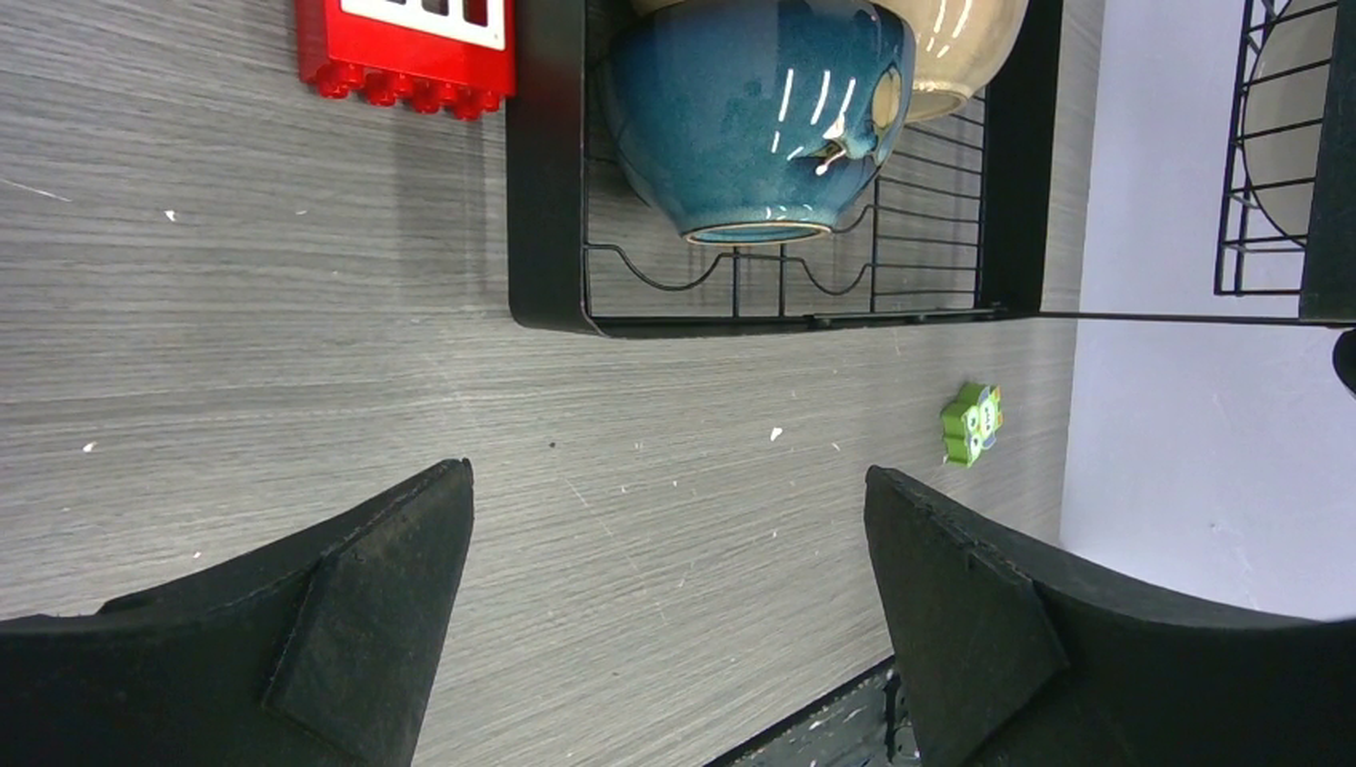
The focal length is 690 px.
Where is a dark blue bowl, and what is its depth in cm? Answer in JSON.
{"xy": [755, 87], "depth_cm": 22.1}
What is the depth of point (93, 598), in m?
0.205
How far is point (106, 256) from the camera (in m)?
0.199
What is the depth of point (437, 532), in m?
0.125
